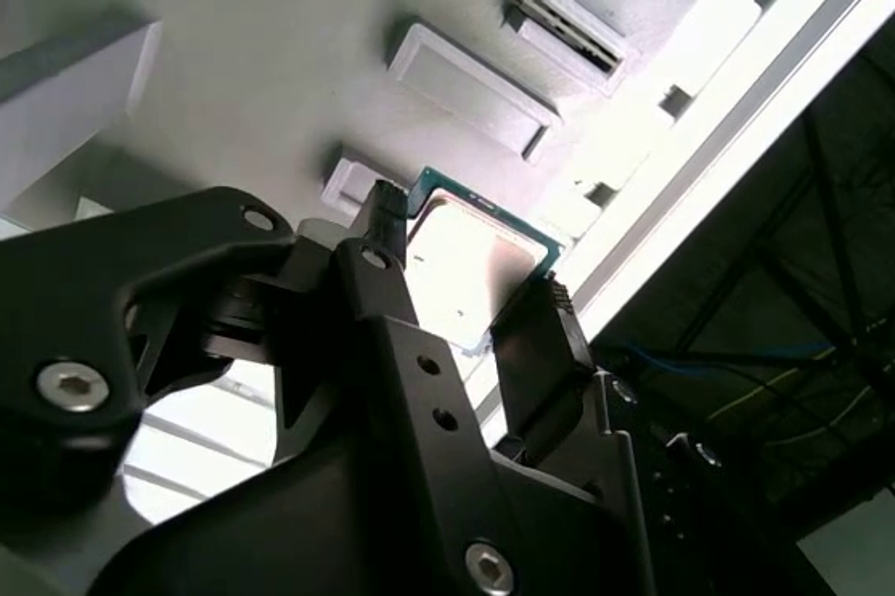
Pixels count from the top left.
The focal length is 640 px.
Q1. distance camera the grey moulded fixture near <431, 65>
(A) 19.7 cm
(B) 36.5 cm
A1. A

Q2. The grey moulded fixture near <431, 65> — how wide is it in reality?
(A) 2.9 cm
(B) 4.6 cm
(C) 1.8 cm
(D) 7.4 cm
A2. C

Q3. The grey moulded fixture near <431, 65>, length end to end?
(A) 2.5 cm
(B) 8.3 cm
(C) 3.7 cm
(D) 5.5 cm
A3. D

